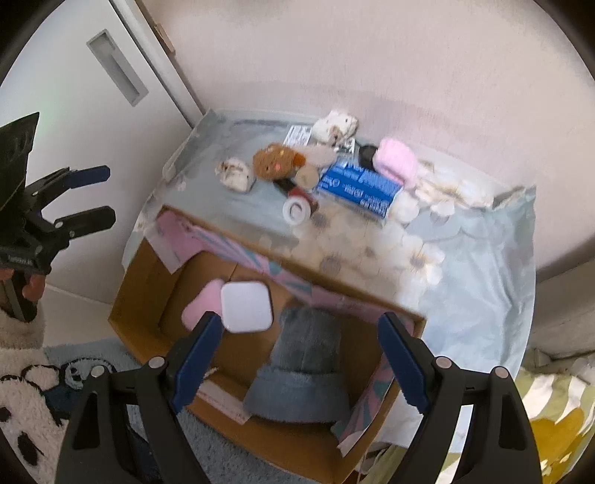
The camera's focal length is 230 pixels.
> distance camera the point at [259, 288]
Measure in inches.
10.2 inches
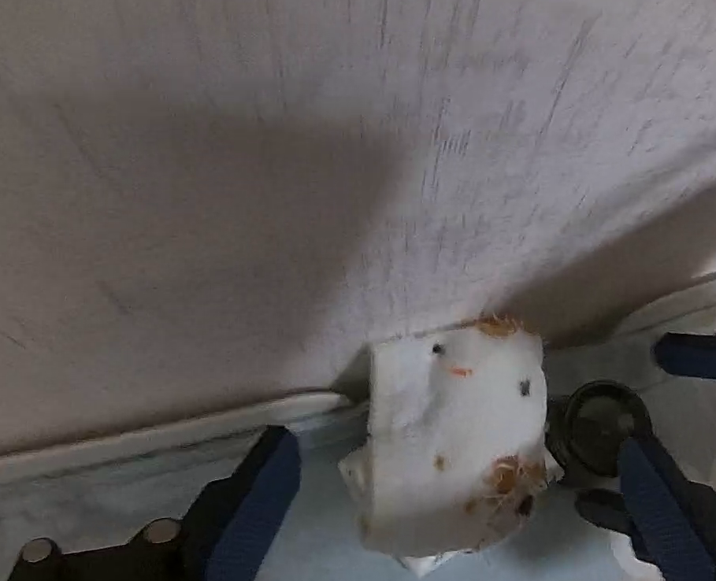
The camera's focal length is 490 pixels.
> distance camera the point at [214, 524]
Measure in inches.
3.3 inches
